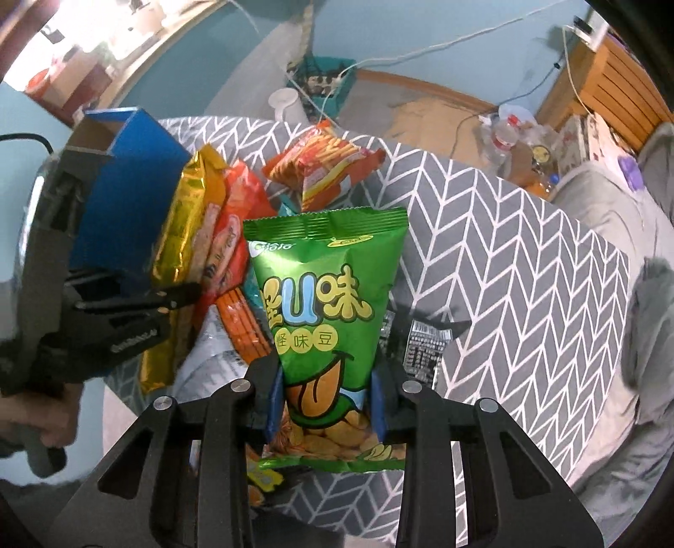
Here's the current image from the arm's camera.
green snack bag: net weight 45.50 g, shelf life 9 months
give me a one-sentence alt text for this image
A black gripper holds a green snack bag above a covered table, with more snack packets and a blue box to the left.

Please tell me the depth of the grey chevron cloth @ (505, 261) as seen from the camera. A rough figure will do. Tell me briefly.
7 inches or so.

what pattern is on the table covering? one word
Chevron

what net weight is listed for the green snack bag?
45.50 g

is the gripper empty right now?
No, it's holding a bag.

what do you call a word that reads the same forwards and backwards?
A word that reads the same both ways is called a palindrome.

